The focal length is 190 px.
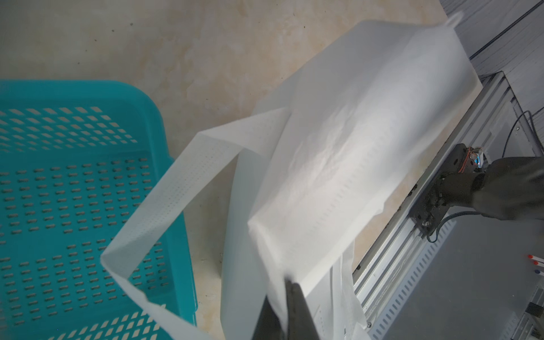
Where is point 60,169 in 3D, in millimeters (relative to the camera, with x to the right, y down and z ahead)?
(-252, -12, 219)

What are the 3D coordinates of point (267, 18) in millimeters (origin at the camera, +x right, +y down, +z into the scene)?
(-17, -229, 288)

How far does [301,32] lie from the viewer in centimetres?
30.5

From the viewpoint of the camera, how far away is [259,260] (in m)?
0.072

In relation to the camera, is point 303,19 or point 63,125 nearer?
point 63,125

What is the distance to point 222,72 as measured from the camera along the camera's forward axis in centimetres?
27.3

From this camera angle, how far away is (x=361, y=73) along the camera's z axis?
0.234ft

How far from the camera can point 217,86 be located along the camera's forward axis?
0.272 m

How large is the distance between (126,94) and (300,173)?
17.2cm

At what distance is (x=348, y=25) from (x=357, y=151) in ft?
1.192

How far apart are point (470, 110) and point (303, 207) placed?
57.6 centimetres

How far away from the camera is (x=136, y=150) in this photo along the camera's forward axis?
0.797ft

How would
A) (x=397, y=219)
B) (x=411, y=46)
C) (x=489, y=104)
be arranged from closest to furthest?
(x=411, y=46) → (x=397, y=219) → (x=489, y=104)

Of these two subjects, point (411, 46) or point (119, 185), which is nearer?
point (411, 46)

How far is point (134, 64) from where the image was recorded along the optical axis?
24.3cm

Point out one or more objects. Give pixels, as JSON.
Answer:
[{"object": "teal mesh basket", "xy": [73, 191]}]

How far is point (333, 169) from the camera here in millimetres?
73
